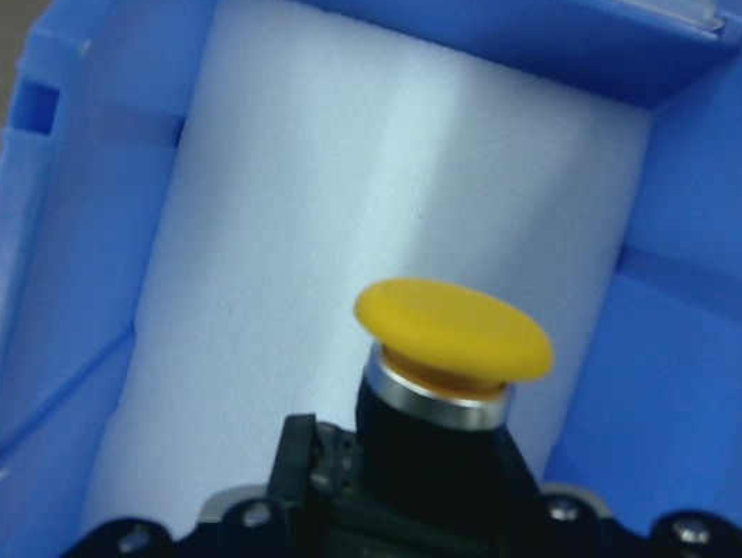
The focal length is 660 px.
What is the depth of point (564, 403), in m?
0.26
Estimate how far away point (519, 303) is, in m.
0.26
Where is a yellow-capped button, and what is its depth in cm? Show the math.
Location: (453, 345)
Opposite edges: (355, 311), (547, 368)
Size in the image = √((547 - 355)² + (368 - 311)²) = 200 px
Physical size ≈ 4.2 cm
Distance from the camera = focal length · physical size / size in the image = 660 · 4.2 / 200 = 13.9 cm
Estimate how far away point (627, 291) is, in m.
0.24
